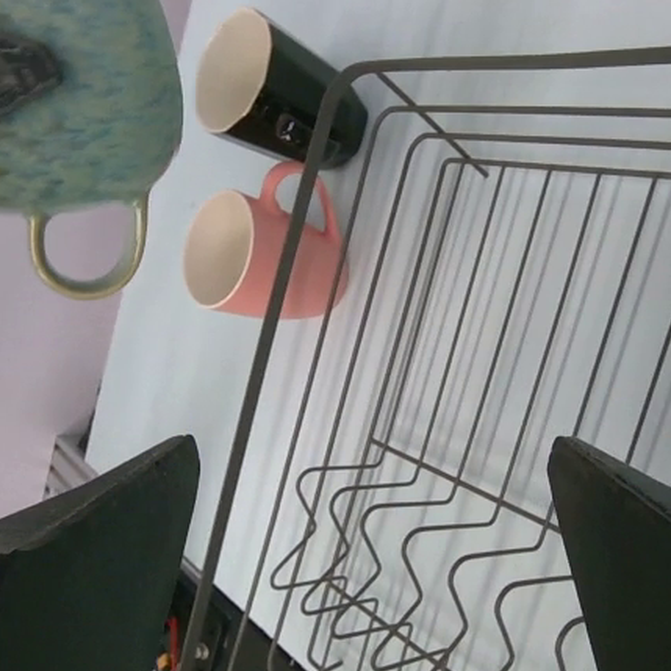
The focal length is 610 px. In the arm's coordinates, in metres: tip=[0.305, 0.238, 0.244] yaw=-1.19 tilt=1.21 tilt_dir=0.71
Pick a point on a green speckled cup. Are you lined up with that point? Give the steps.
Green speckled cup: pixel (94, 141)
Where the gripper would land if lowered vertically: (659, 472)
Error right in the image ≈ -0.105 m
Error up in the image ≈ 0.114 m
Image right, in the arm's axes = (cos(yaw), sin(yaw)) = (cos(-1.19), sin(-1.19)) = (0.372, -0.928)
Image up, in the arm's axes = (-sin(yaw), cos(yaw)) = (0.928, 0.372)
Move = error right · image right + error up · image up = -0.105 · (0.372, -0.928) + 0.114 · (0.928, 0.372) = (0.067, 0.140) m
Goal = tip + move = (0.305, 0.238) + (0.067, 0.140) = (0.372, 0.378) m
Length of the move = √(0.067² + 0.140²) = 0.155 m
Lined up (within 0.02 m)? 0.155 ≥ 0.02, so no
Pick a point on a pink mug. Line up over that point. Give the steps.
Pink mug: pixel (236, 235)
Where the gripper would land if lowered vertically: (659, 472)
Error right in the image ≈ -0.256 m
Error up in the image ≈ 0.180 m
Image right, in the arm's axes = (cos(yaw), sin(yaw)) = (cos(-1.19), sin(-1.19)) = (0.372, -0.928)
Image up, in the arm's axes = (-sin(yaw), cos(yaw)) = (0.928, 0.372)
Move = error right · image right + error up · image up = -0.256 · (0.372, -0.928) + 0.180 · (0.928, 0.372) = (0.072, 0.305) m
Goal = tip + move = (0.305, 0.238) + (0.072, 0.305) = (0.377, 0.543) m
Length of the move = √(0.072² + 0.305²) = 0.313 m
Lined up before the move (within 0.02 m)? 0.313 ≥ 0.02, so no
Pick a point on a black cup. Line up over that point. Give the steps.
Black cup: pixel (261, 82)
Where the gripper would land if lowered vertically: (659, 472)
Error right in the image ≈ -0.177 m
Error up in the image ≈ 0.245 m
Image right, in the arm's axes = (cos(yaw), sin(yaw)) = (cos(-1.19), sin(-1.19)) = (0.372, -0.928)
Image up, in the arm's axes = (-sin(yaw), cos(yaw)) = (0.928, 0.372)
Move = error right · image right + error up · image up = -0.177 · (0.372, -0.928) + 0.245 · (0.928, 0.372) = (0.162, 0.255) m
Goal = tip + move = (0.305, 0.238) + (0.162, 0.255) = (0.467, 0.493) m
Length of the move = √(0.162² + 0.255²) = 0.302 m
Lined up before the move (within 0.02 m)? 0.302 ≥ 0.02, so no
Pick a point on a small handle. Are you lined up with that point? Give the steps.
Small handle: pixel (111, 282)
Where the gripper would land if lowered vertically: (659, 472)
Error right in the image ≈ -0.156 m
Error up in the image ≈ 0.083 m
Image right, in the arm's axes = (cos(yaw), sin(yaw)) = (cos(-1.19), sin(-1.19)) = (0.372, -0.928)
Image up, in the arm's axes = (-sin(yaw), cos(yaw)) = (0.928, 0.372)
Move = error right · image right + error up · image up = -0.156 · (0.372, -0.928) + 0.083 · (0.928, 0.372) = (0.019, 0.176) m
Goal = tip + move = (0.305, 0.238) + (0.019, 0.176) = (0.324, 0.414) m
Length of the move = √(0.019² + 0.176²) = 0.177 m
Lined up (within 0.02 m)? 0.177 ≥ 0.02, so no
